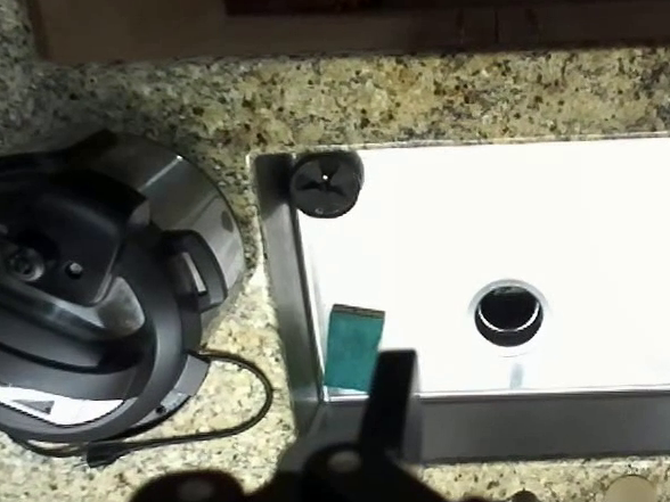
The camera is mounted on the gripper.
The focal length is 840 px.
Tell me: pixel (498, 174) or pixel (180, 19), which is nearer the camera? pixel (498, 174)
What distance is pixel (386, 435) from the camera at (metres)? 0.126 meters
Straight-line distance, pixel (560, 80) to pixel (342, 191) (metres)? 0.321 meters
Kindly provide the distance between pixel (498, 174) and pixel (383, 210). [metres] 0.149 meters
